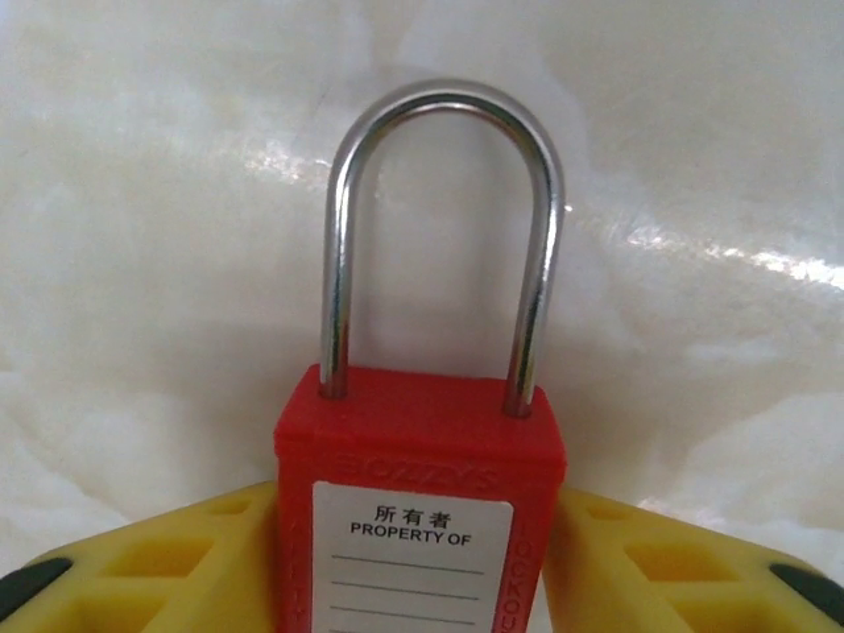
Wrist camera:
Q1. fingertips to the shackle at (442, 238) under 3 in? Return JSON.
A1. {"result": true}

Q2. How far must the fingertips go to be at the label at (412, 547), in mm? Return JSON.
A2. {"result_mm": 20}

